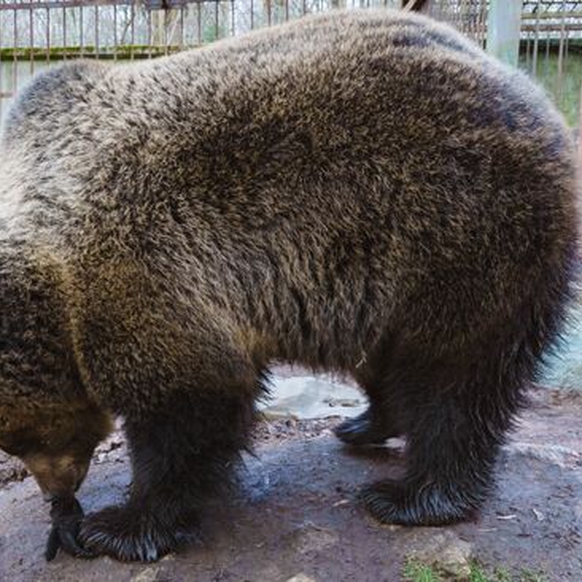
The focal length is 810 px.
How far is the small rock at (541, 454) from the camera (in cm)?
375.6
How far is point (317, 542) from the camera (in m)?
3.04
